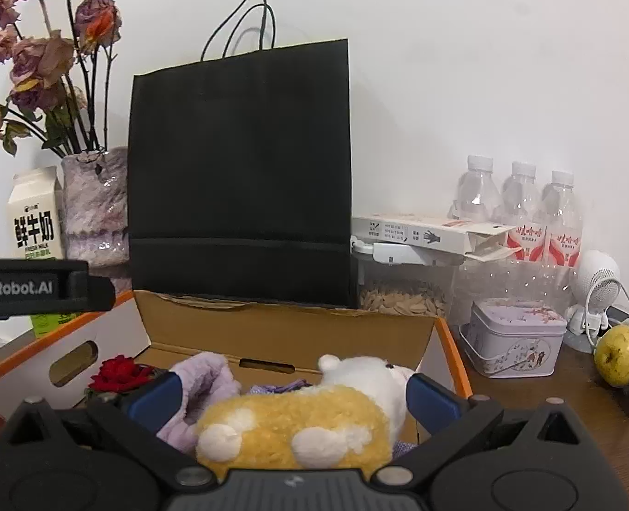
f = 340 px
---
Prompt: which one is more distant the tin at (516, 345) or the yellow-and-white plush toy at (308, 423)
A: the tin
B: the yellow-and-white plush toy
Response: A

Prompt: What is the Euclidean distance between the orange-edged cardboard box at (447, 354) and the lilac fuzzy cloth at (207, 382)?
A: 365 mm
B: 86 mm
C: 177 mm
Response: C

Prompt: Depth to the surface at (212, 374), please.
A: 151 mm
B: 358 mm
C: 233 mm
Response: C

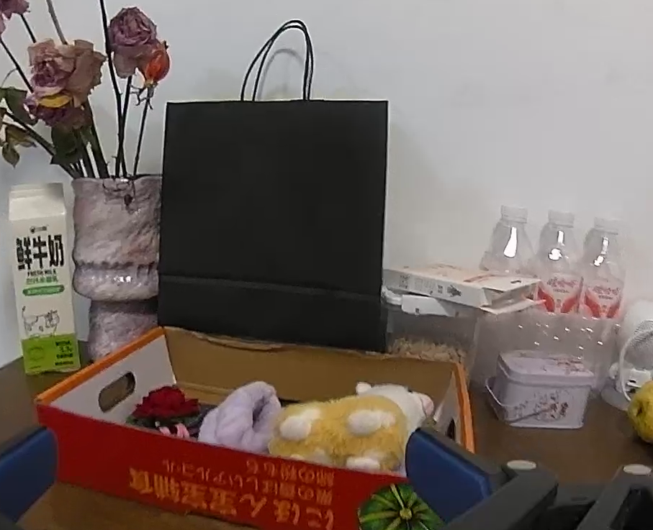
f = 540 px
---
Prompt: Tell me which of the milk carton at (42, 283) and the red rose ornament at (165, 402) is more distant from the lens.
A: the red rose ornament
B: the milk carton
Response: B

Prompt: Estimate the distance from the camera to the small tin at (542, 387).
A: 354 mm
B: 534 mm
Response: B

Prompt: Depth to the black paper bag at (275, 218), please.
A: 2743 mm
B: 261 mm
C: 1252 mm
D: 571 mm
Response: D

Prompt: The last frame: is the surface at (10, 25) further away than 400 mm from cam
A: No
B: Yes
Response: B

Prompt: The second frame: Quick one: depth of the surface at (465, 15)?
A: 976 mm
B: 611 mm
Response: B

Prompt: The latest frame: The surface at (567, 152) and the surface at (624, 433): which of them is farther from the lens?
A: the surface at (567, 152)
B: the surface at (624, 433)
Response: A

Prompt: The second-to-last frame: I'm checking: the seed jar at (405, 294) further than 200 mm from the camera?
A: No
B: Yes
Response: B

